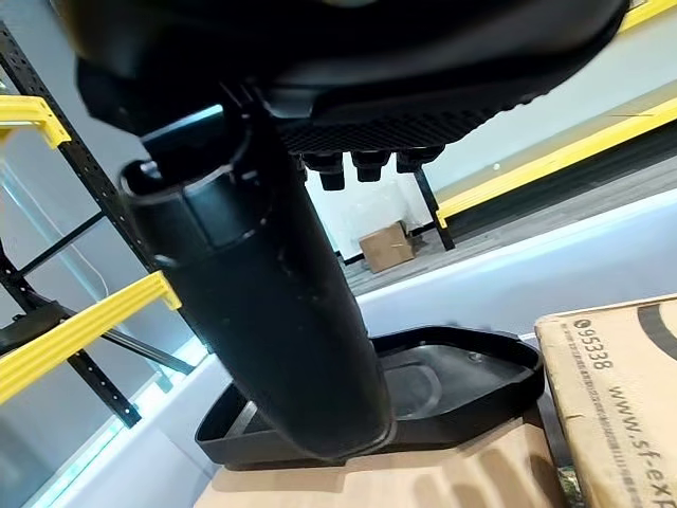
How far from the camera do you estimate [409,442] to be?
23.2cm

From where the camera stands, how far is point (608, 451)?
14.6cm

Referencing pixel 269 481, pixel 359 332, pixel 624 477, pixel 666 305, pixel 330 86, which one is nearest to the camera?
pixel 330 86

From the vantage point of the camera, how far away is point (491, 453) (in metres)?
0.206

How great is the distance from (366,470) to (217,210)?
0.840 feet

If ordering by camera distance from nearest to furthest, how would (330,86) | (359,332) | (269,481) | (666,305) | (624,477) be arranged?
(330,86) < (359,332) < (624,477) < (666,305) < (269,481)

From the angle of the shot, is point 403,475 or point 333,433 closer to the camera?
point 333,433

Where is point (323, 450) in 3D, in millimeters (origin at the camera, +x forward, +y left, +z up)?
(80, 4, -47)

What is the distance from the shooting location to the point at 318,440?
78 mm

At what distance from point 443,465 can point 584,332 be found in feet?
0.418

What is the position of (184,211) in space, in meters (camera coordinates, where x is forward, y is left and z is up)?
(0.051, 0.025, 0.009)

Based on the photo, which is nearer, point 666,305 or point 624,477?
point 624,477

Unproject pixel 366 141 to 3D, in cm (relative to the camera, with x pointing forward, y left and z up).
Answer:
(6.7, -0.6, 2.6)

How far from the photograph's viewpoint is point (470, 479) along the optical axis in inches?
7.82

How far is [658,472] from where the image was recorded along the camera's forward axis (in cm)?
12.9

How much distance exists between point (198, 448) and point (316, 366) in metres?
0.379

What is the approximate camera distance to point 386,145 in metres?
0.071

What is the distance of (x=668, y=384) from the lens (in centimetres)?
15.4

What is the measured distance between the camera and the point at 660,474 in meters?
0.128

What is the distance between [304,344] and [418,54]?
5.4cm

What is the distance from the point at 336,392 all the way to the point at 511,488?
17.7 cm

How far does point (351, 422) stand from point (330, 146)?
65mm
